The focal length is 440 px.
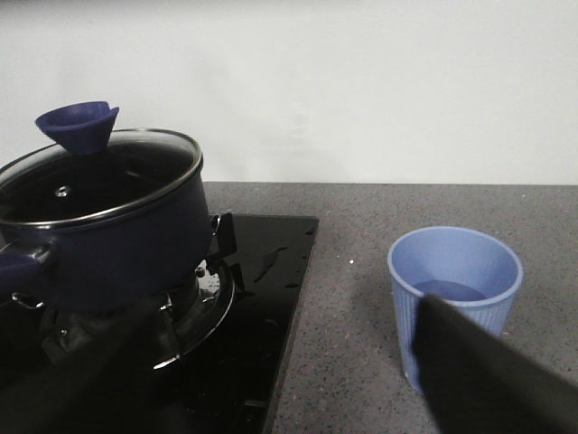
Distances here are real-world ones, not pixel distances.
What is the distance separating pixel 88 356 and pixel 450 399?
0.243 ft

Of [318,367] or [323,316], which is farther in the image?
[323,316]

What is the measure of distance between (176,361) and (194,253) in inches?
3.56

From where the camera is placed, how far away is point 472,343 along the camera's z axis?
8.9 cm

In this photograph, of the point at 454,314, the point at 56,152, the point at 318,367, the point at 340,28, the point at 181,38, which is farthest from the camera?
the point at 181,38

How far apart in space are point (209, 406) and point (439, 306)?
27.5 centimetres

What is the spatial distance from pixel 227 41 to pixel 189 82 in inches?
3.14

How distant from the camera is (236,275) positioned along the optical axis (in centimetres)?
46.3

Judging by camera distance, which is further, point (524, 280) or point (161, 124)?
point (161, 124)

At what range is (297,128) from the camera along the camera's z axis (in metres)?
0.609

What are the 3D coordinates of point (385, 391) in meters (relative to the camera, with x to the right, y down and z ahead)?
(0.070, 0.138, 0.334)

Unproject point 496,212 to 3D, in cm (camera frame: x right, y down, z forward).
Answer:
(24.0, 0.6, 52.4)

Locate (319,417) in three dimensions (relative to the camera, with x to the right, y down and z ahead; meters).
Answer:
(0.019, 0.151, 0.321)

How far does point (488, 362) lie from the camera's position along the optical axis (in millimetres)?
82

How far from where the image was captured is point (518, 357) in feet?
0.271

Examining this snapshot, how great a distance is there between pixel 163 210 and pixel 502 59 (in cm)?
43.0

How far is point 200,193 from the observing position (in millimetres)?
376

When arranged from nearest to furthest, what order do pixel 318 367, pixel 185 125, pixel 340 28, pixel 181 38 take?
1. pixel 318 367
2. pixel 340 28
3. pixel 181 38
4. pixel 185 125

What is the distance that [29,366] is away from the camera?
0.372 meters

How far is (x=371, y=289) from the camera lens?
1.419 ft

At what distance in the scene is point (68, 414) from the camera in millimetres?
72

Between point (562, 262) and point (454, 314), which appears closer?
point (454, 314)

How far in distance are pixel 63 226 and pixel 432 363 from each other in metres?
0.271
